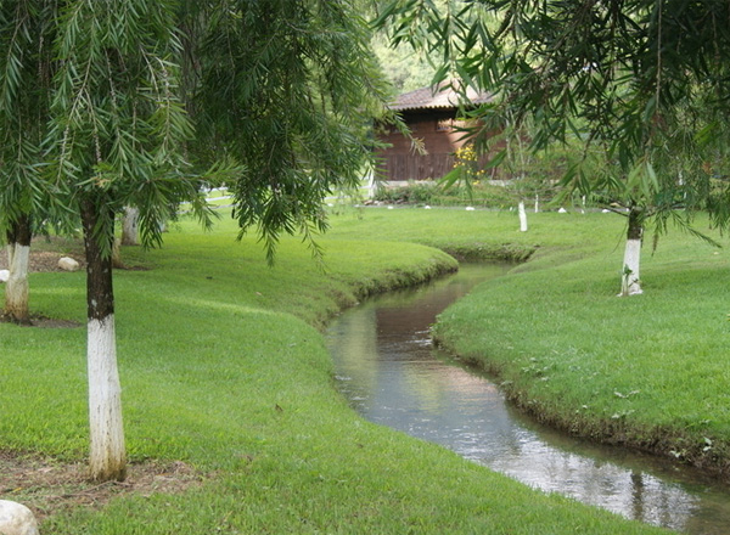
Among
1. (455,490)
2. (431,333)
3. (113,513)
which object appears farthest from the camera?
(431,333)

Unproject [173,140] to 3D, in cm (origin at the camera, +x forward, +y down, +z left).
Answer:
(464, -69, 104)

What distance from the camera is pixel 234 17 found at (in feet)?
21.3

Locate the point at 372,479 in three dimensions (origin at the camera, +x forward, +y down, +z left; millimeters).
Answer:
(8031, 1993, -74)

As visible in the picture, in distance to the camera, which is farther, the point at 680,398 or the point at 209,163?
the point at 680,398

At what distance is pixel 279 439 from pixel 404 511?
8.36 feet

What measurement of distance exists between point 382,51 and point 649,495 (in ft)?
227

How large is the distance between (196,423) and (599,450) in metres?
5.55

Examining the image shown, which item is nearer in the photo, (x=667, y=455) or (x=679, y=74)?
(x=679, y=74)

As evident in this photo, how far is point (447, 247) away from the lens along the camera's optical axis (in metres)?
35.4

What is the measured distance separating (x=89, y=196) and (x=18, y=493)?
288cm

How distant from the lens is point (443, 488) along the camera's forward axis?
8.19m

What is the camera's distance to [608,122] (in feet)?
17.0

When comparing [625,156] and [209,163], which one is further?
[209,163]

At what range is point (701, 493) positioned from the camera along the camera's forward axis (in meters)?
9.88

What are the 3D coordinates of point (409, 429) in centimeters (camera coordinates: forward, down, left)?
(1233, 234, -64)

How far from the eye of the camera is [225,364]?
525 inches

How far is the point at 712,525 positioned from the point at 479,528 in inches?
137

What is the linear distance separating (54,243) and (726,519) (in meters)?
20.0

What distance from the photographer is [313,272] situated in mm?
25766

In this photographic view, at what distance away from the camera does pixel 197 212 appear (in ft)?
15.6

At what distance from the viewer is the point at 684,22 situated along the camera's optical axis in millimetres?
4895

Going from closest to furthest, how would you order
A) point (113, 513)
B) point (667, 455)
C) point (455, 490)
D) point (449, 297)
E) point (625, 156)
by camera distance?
point (625, 156) < point (113, 513) < point (455, 490) < point (667, 455) < point (449, 297)
